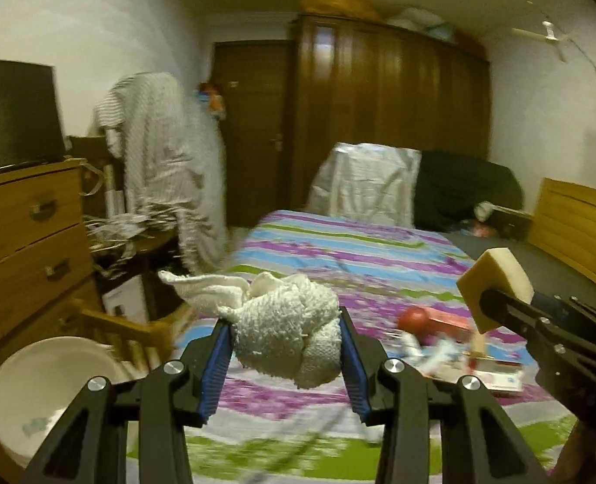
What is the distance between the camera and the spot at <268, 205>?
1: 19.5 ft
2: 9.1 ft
2

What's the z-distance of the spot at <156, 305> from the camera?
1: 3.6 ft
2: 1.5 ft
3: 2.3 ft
1

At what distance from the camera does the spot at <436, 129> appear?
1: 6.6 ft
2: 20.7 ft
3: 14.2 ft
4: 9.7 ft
1

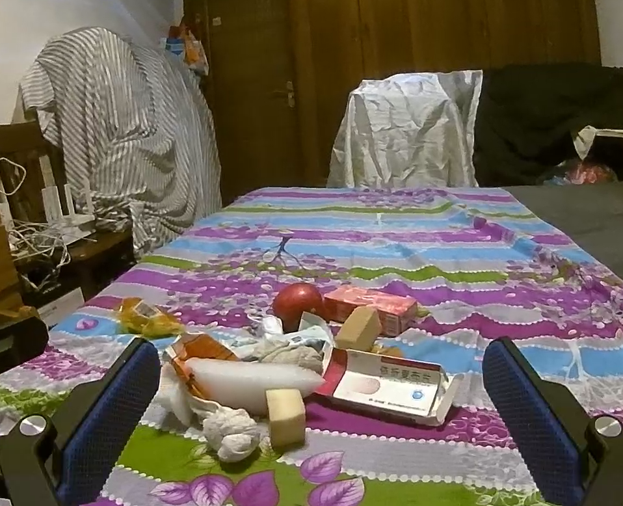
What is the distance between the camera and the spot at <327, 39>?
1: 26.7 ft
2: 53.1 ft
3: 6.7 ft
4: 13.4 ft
3

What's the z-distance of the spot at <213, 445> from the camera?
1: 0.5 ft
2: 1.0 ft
2

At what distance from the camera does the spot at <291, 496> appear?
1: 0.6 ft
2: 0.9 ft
2

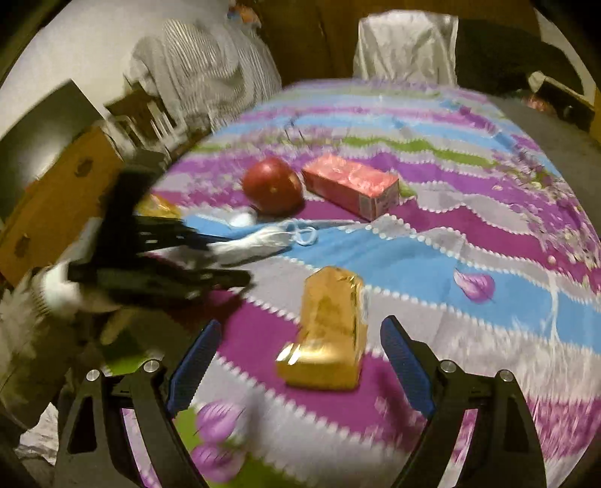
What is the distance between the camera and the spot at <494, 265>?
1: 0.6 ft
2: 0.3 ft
1

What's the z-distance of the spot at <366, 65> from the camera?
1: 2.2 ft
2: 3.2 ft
2

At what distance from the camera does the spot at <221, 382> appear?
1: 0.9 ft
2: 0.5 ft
2

